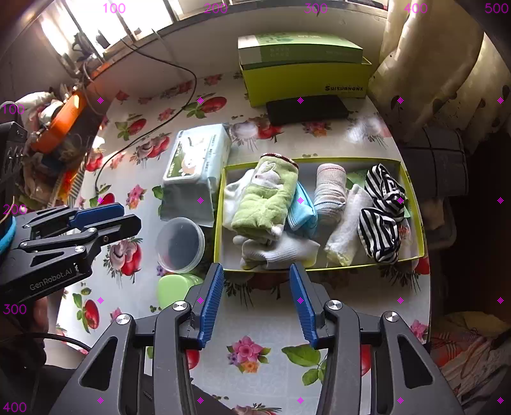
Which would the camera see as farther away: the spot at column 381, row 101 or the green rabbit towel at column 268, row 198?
the spot at column 381, row 101
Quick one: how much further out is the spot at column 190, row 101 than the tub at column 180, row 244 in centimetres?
roughly 21.1 centimeters
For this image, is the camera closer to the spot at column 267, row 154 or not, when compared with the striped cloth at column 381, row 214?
no
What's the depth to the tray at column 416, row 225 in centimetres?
roughly 20.7 centimeters
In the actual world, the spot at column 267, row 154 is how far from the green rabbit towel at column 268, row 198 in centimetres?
roughly 6.2 centimeters
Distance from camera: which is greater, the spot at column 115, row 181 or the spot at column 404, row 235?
the spot at column 115, row 181
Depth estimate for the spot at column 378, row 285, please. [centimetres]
roughly 21.7 centimeters
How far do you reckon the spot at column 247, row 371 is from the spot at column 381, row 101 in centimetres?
roughly 58.1 centimeters
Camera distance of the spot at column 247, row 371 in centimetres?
roughly 20.7 centimeters
